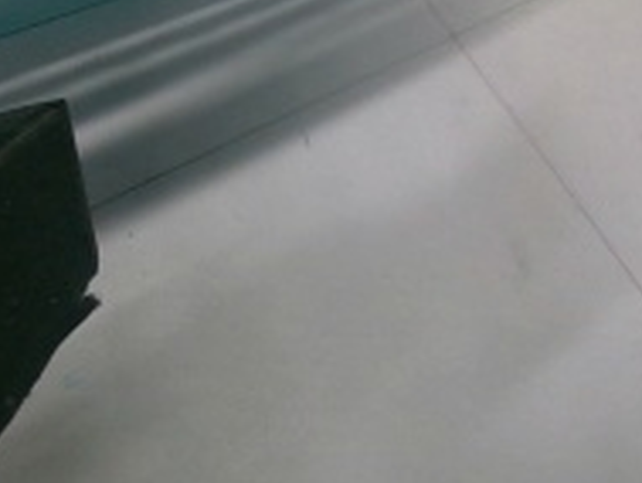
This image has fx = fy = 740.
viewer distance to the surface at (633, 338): 5.5 inches
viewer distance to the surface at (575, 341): 5.4 inches
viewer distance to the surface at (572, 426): 5.2 inches
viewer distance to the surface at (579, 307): 5.5 inches
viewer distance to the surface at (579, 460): 5.1 inches
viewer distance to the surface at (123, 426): 4.8 inches
